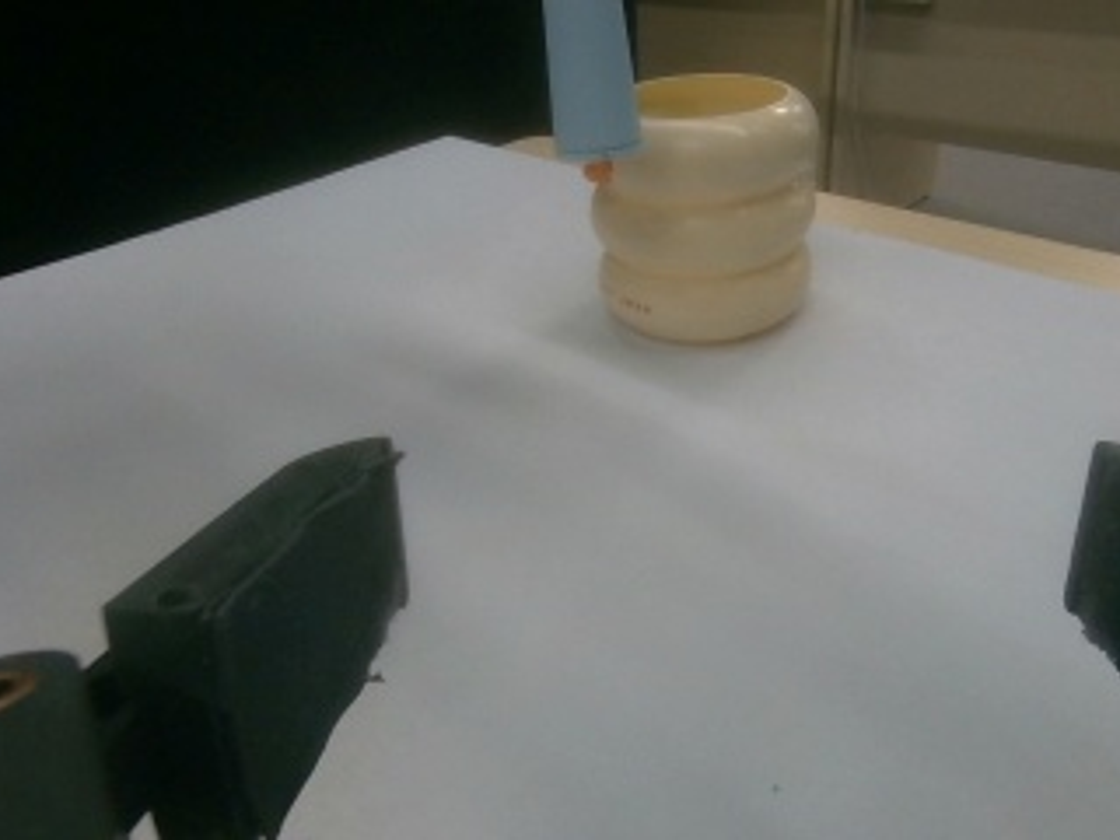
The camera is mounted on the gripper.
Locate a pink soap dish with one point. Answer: not visible
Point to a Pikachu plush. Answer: no Pikachu plush in this image
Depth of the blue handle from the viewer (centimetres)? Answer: 25.1 centimeters
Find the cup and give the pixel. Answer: (705,208)
